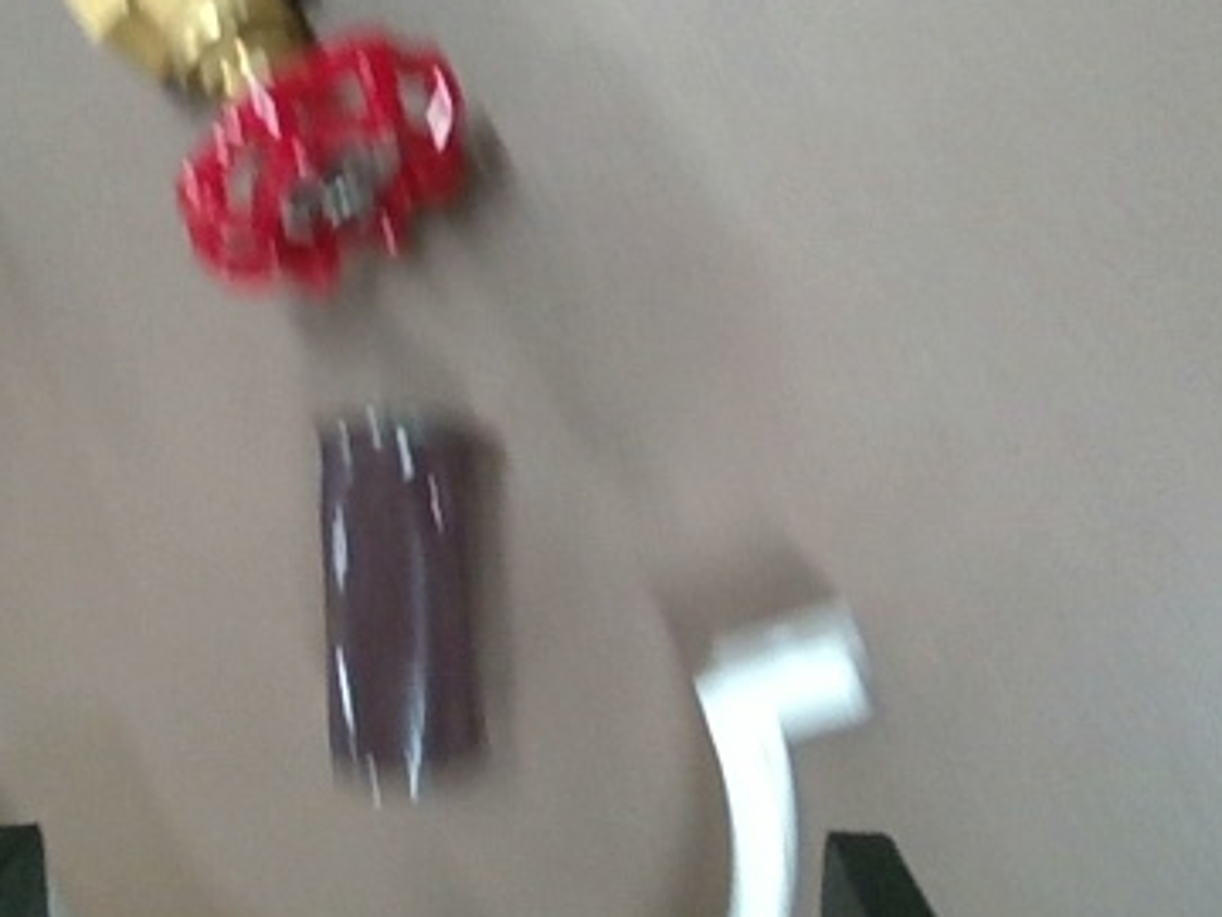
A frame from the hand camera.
To bring the red handwheel over to the dark capacitor, does the robot need to move it down or up in the image? Return JSON.
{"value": "down"}
Keeping the camera still, which direction would the red handwheel have to move to be centred left-to-right in the image? Answer left or right. Return JSON.
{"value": "right"}
width of the dark capacitor more than 0.01 metres? Return JSON.
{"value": true}
